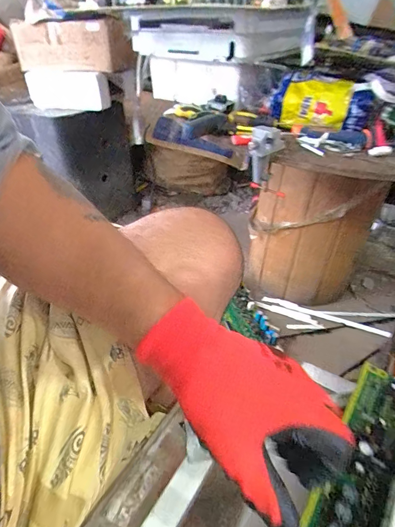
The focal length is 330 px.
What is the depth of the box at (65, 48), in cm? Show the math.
Endpoints: (15, 48), (131, 43)
Physical size ≈ 35.1 cm
Apparent size = √((131 − 15)² + (48 − 43)²) = 116 px
Distance = focal length × physical size / apparent size = 330 × 35.1 / 116 = 99.9 cm
